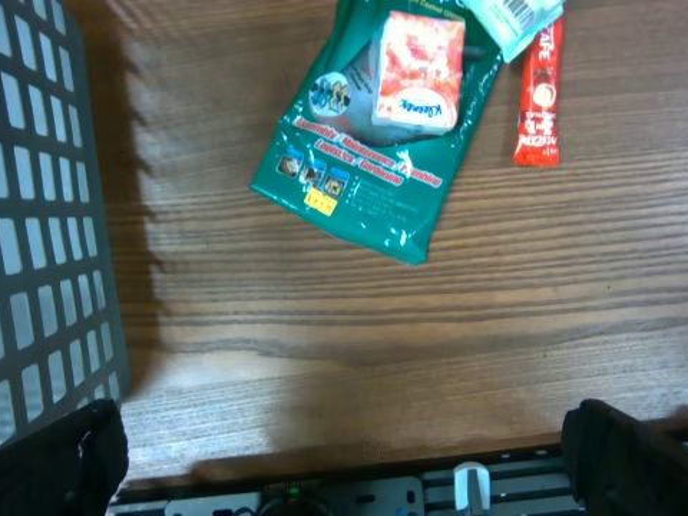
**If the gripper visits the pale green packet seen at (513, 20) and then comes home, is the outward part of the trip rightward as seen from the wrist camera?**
yes

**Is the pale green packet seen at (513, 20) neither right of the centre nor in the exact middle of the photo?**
no

